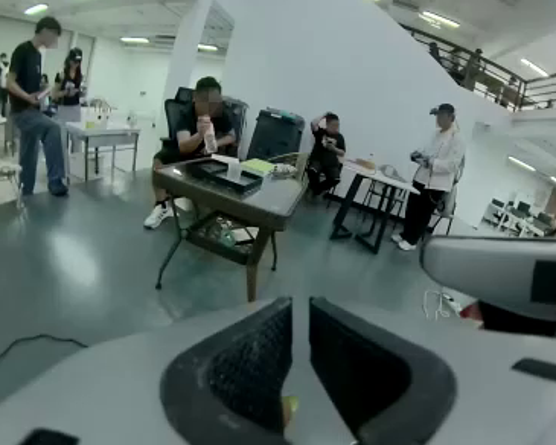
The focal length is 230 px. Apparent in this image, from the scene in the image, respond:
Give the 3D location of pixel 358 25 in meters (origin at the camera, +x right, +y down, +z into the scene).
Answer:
(1.138, -2.791, 2.436)

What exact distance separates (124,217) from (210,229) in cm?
93.4

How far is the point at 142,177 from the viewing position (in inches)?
97.15

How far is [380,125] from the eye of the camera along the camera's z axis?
2921 mm

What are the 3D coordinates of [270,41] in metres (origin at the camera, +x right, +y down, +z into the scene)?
(-0.151, -2.719, 2.843)

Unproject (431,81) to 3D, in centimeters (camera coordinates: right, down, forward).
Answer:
(220.6, -196.5, 249.3)

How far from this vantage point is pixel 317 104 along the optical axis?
3020 millimetres

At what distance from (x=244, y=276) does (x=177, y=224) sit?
1.926 ft

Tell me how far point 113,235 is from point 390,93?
3.58 m

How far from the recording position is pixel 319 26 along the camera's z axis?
2.58 metres

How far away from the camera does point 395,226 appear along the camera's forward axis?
3.06 m

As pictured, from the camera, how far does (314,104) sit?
9.940 feet

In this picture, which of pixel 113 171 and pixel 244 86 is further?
pixel 244 86

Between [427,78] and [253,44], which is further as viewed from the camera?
[253,44]

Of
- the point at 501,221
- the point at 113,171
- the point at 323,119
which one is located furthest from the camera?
the point at 501,221

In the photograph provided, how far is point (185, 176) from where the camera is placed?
955 millimetres

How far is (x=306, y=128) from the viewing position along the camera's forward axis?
3204 millimetres

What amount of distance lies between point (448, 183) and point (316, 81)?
2.26 m

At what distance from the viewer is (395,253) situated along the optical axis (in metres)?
2.30

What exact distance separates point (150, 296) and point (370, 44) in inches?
148.15

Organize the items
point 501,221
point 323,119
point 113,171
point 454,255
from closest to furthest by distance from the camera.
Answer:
1. point 454,255
2. point 113,171
3. point 323,119
4. point 501,221

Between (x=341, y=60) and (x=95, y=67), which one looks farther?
(x=95, y=67)

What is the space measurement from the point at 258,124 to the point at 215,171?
6.070 feet
